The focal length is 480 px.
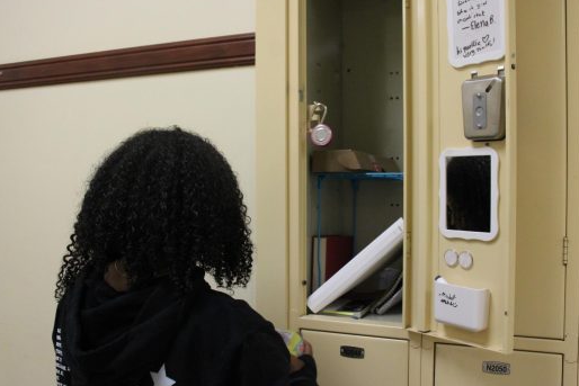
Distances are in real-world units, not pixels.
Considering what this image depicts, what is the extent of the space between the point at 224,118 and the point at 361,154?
535mm

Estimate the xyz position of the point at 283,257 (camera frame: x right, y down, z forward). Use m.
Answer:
(-0.02, 0.17, 1.24)

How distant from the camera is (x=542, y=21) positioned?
104cm

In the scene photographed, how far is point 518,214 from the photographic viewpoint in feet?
3.42

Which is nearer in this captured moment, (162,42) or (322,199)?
(322,199)

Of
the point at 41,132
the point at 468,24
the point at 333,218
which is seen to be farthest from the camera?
the point at 41,132

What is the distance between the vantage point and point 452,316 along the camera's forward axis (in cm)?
100

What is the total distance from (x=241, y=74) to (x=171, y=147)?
734mm

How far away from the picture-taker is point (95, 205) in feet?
2.96

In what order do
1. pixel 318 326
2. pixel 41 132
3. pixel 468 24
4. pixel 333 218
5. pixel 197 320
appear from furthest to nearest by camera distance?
pixel 41 132, pixel 333 218, pixel 318 326, pixel 468 24, pixel 197 320

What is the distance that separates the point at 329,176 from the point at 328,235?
7.7 inches

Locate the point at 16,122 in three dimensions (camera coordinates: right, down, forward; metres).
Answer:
(-1.11, -0.29, 1.96)

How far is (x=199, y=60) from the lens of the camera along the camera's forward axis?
62.9 inches

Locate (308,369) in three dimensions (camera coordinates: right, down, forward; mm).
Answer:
(38, 364, 978)

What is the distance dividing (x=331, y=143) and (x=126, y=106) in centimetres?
79

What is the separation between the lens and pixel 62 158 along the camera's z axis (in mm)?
1864

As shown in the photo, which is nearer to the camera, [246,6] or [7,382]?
[246,6]

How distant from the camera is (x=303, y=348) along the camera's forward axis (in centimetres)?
109

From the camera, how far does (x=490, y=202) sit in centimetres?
96

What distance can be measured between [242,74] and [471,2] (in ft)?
2.55

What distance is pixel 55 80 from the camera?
1.86 meters

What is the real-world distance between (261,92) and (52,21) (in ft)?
3.66

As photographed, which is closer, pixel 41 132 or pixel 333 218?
pixel 333 218
